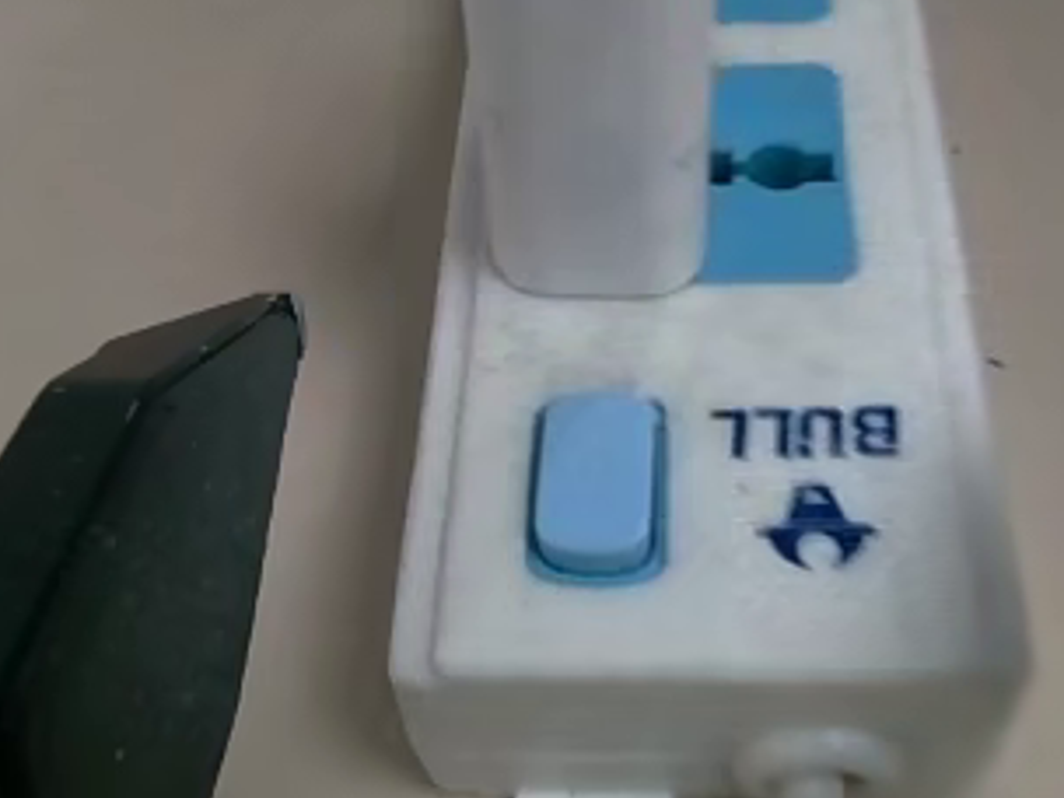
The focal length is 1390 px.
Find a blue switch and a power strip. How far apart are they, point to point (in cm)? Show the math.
Blue switch: pixel (600, 439), depth ≈ 13.1 cm
Power strip: pixel (810, 614), depth ≈ 12.3 cm
Difference in the image plane ≈ 2.4 cm
Depth difference = 13.1 − 12.3 = 0.8 cm
Distance = √(difference in the image plane² + depth difference²) = √(2.4² + 0.8²) = 2.5 cm
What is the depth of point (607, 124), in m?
0.128
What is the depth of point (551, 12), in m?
0.119
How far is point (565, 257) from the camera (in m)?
0.141
